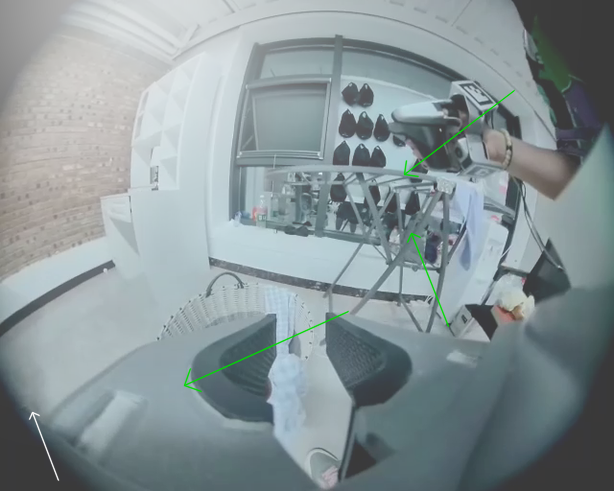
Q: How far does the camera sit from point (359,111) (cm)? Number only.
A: 102
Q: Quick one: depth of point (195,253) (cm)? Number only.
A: 105
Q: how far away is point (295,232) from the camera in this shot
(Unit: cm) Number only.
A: 133
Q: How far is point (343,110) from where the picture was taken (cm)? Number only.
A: 104
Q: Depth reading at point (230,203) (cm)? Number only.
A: 137
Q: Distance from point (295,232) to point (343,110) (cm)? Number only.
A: 123
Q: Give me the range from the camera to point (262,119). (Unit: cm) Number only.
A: 128
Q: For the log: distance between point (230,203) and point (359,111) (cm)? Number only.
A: 154
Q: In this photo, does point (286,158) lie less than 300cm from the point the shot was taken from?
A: yep
